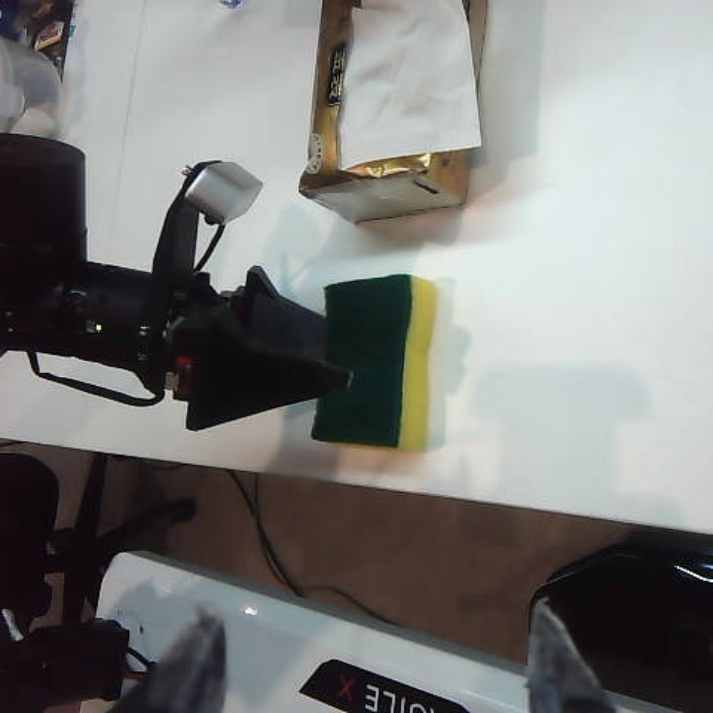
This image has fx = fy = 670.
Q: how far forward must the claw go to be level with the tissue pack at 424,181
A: 31.6 cm in the pointing direction.
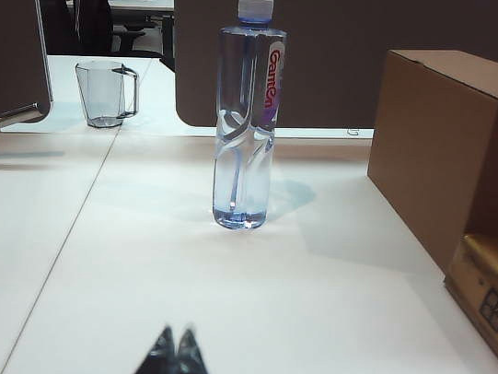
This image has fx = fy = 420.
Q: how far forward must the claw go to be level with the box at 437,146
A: 31.0 cm in the pointing direction.
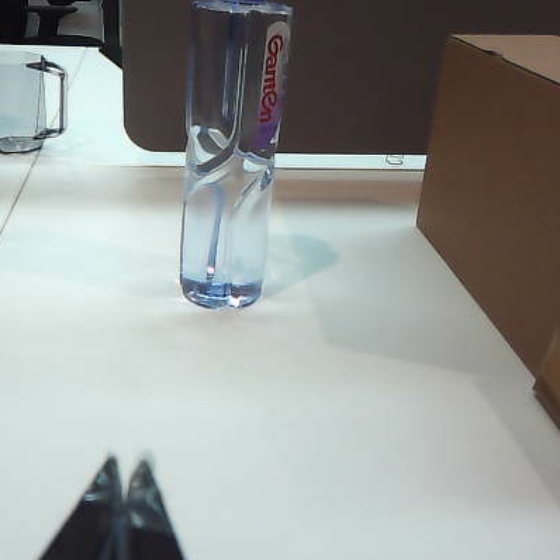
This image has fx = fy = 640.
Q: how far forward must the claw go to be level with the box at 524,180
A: 31.0 cm in the pointing direction.
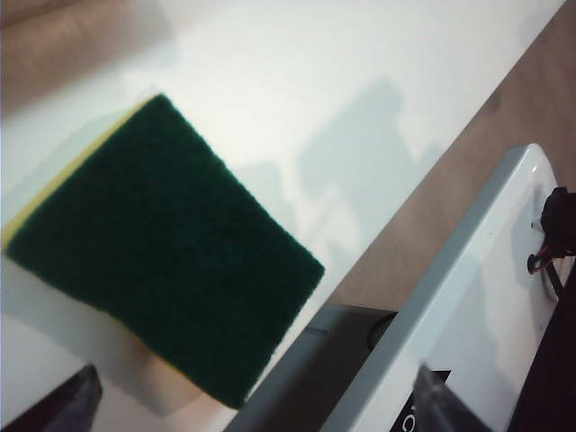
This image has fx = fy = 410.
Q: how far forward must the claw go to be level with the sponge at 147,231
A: 5.0 cm in the pointing direction.
